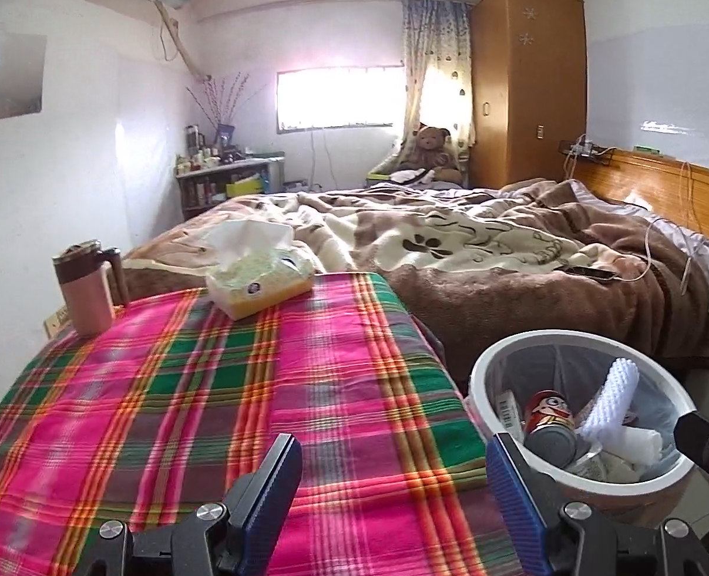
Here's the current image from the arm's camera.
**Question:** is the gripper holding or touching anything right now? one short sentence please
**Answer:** the gripper isn't holding anything; its jaws are open and empty.

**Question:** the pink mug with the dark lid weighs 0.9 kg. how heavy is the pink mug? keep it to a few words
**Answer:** 0.9 kg

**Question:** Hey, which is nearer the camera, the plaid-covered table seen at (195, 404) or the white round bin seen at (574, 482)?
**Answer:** white round bin

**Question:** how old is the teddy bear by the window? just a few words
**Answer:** can't tell from a photo

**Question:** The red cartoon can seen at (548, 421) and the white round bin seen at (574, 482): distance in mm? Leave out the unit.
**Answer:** 84

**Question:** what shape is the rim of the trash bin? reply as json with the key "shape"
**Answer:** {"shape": "round"}

